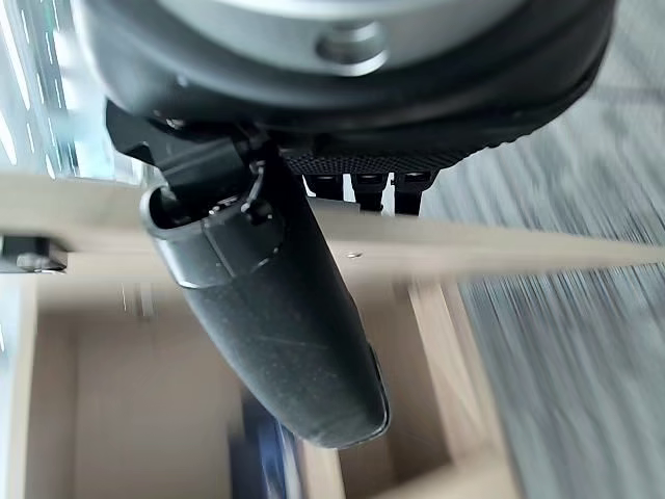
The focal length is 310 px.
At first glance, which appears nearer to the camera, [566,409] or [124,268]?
[124,268]

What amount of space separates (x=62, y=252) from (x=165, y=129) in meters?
0.066

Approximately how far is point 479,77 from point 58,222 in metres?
0.095

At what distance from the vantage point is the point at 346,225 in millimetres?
124

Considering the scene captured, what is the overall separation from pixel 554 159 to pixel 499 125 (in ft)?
2.504

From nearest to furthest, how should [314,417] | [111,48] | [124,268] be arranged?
[111,48] → [314,417] → [124,268]

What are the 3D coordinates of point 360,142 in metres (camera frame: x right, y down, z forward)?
(0.006, -0.025, 0.066)

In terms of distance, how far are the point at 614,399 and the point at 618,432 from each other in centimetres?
6.2

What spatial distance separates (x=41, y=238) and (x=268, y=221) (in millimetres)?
71

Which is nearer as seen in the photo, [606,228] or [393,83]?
[393,83]

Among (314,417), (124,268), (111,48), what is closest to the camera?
(111,48)

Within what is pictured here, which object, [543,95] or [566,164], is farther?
[566,164]

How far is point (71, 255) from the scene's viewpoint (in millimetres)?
105

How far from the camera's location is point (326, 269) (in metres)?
0.068

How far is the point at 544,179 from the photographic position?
68.2 centimetres

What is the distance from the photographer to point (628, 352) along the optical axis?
1.884ft

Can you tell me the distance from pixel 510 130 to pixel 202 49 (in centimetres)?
6.2

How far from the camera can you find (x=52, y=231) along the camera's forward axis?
7.9 cm

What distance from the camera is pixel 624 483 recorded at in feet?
1.897

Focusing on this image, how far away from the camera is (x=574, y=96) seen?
0.064 metres

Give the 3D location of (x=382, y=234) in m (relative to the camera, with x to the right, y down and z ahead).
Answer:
(0.022, -0.011, 0.133)

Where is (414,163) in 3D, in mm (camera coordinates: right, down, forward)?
(21, -25, 80)

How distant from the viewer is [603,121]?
0.585m
